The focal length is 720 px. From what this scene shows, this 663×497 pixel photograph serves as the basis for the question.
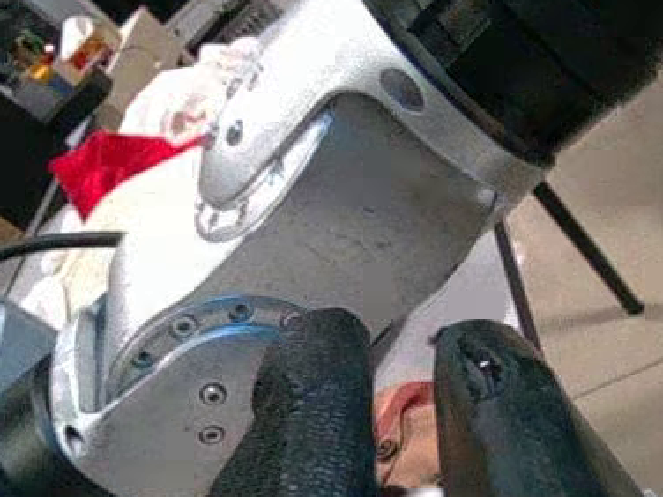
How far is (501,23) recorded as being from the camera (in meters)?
0.116

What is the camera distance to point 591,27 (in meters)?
0.114

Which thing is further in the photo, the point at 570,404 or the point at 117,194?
the point at 117,194

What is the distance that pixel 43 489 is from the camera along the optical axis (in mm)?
166

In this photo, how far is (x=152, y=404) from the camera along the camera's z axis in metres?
0.151

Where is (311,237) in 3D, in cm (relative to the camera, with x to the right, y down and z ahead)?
(-0.4, -0.2, 13.4)

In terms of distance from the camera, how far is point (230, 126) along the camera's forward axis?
0.450 ft

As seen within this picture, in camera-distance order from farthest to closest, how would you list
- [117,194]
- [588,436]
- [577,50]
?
[117,194] → [577,50] → [588,436]

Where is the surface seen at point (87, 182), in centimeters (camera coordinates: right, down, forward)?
(-20.6, -5.5, 61.8)

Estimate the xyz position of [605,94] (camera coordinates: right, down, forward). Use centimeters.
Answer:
(4.6, -2.6, 12.2)

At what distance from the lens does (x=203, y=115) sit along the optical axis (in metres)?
0.672

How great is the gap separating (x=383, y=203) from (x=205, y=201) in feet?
0.122

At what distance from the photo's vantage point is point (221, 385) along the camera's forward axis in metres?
0.151

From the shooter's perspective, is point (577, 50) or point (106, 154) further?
point (106, 154)

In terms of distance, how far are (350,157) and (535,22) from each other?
3.7cm

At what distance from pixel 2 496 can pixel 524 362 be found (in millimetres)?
138

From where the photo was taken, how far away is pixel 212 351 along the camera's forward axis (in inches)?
5.73

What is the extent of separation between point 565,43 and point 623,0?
0.010 m

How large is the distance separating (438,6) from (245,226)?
5.1 cm

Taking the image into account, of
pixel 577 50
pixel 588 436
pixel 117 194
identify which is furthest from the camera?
pixel 117 194

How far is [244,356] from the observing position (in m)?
0.147
